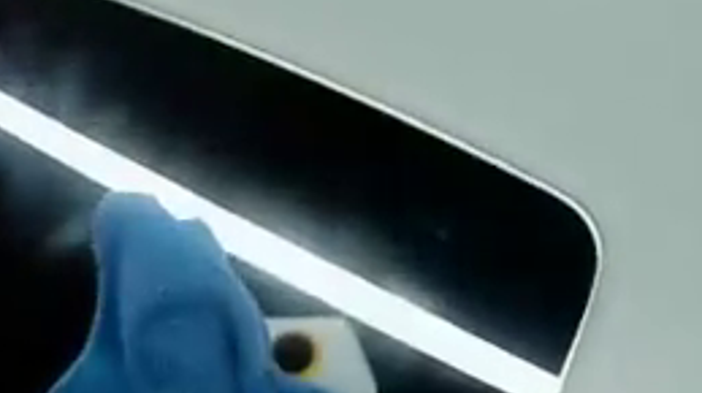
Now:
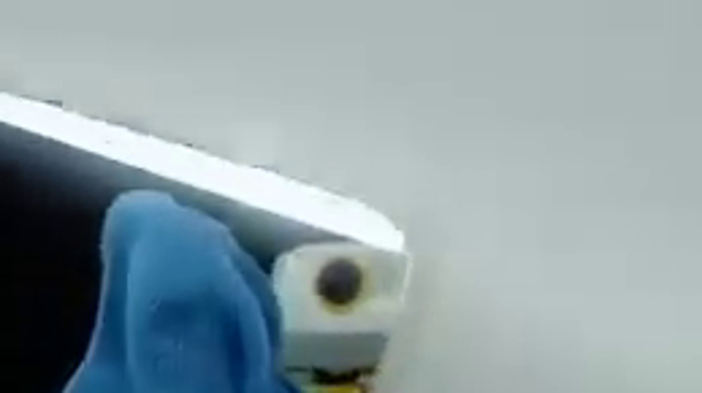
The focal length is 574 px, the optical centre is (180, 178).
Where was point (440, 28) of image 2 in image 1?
[617, 71]
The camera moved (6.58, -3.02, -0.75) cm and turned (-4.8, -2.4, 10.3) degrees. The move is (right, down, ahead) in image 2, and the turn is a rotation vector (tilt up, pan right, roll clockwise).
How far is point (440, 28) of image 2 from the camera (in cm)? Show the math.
Match in image 1: (617, 71)
Lens distortion: too large to triangulate
Depth by eye: about 13.9 cm
